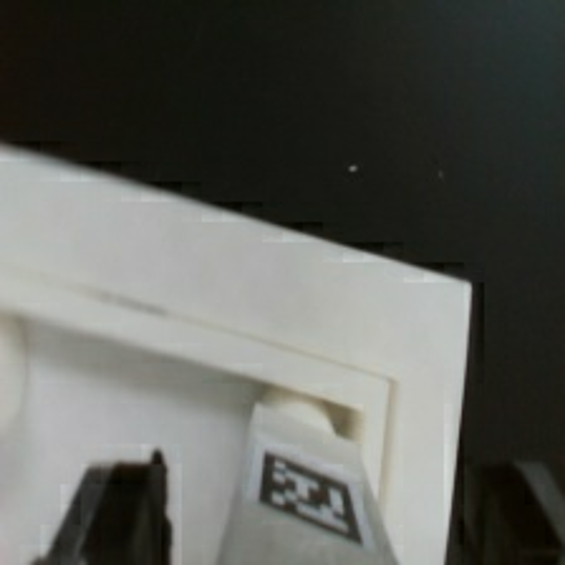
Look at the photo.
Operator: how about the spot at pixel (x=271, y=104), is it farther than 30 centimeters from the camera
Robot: no
